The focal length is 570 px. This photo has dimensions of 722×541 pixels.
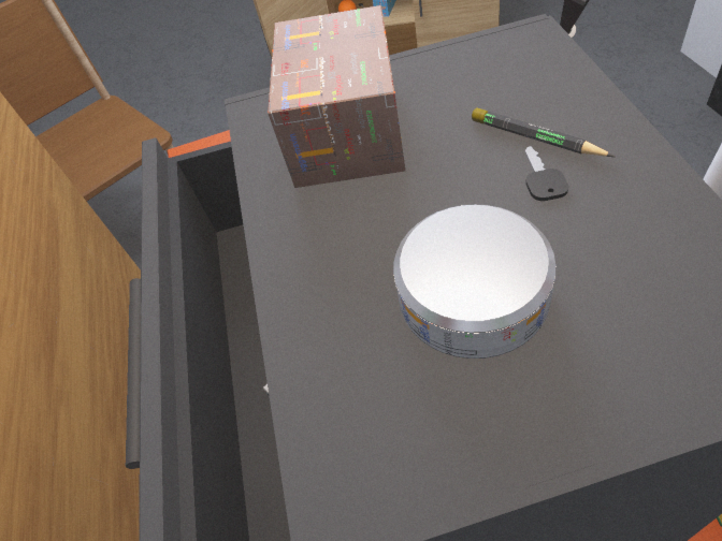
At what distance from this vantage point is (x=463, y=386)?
0.288m

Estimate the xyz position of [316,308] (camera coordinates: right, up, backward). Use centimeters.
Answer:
(-2.6, -2.2, -33.4)

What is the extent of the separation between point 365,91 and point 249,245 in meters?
0.123

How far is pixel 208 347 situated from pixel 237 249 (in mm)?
144

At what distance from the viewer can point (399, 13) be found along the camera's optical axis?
97.90 inches

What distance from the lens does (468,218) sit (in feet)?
1.020

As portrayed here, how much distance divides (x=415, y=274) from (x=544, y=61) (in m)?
0.255

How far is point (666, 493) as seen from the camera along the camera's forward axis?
309 millimetres

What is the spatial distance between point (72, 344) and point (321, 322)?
0.677m

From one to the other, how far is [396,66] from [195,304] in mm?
252

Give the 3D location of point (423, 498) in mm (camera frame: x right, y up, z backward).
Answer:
(29, -105, -259)

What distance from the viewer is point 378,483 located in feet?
0.875

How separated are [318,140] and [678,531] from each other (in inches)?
16.41

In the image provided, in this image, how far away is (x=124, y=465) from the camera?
88.3 cm

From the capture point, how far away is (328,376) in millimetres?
306

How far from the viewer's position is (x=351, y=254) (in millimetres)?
355

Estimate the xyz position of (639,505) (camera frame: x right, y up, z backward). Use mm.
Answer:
(160, -135, -315)

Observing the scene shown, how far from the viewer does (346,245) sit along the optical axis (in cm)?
36.0
